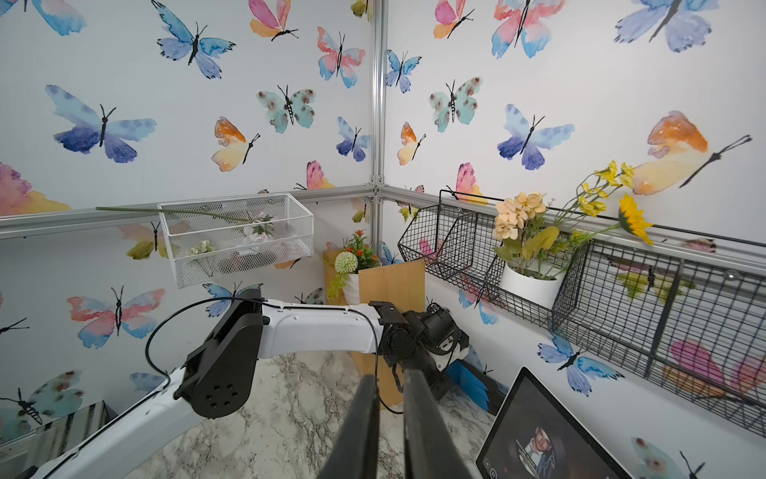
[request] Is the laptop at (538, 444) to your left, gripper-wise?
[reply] no
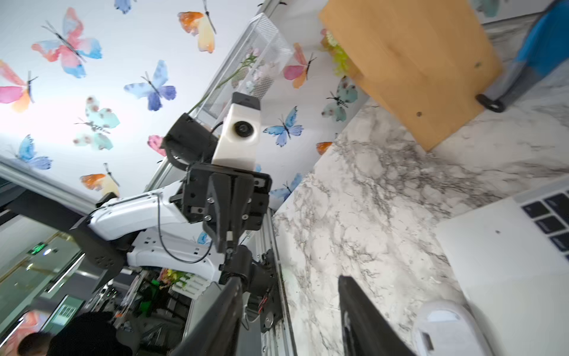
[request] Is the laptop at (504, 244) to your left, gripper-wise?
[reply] no
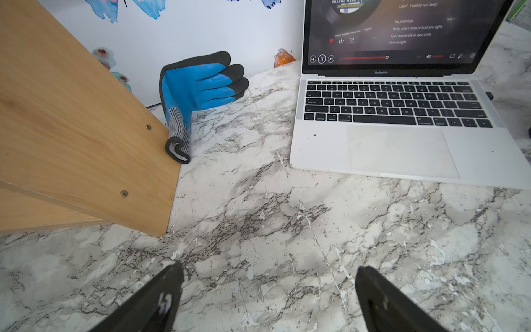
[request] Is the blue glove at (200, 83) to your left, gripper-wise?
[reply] yes
